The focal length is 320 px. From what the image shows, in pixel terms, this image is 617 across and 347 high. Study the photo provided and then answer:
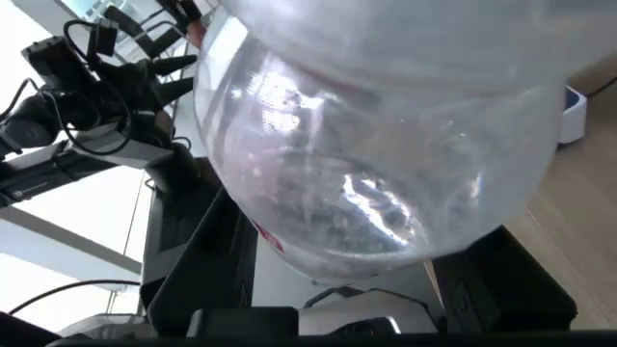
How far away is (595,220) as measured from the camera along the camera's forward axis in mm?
348

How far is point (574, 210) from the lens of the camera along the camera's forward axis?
362 millimetres

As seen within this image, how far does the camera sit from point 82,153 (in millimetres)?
431

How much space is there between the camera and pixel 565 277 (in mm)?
327

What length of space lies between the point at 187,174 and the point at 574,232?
0.525m

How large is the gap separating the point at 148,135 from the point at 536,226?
0.528 m

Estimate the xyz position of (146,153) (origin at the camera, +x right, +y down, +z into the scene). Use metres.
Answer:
(-0.237, -0.026, 0.458)

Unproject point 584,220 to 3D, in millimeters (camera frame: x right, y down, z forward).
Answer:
(317, 56, 352)

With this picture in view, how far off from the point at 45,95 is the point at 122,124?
0.310ft

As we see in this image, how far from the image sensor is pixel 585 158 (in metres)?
0.394

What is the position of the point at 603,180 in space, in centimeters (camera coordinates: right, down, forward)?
(35.6, 1.1, 37.0)

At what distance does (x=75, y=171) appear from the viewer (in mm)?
457

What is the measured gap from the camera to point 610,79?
45.3 centimetres

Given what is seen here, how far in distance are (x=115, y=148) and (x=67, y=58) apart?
0.125 m

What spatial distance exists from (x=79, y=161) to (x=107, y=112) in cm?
9.0

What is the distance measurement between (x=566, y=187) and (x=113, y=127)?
0.601m

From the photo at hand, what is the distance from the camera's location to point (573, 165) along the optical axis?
0.395 m

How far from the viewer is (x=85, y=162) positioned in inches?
17.92
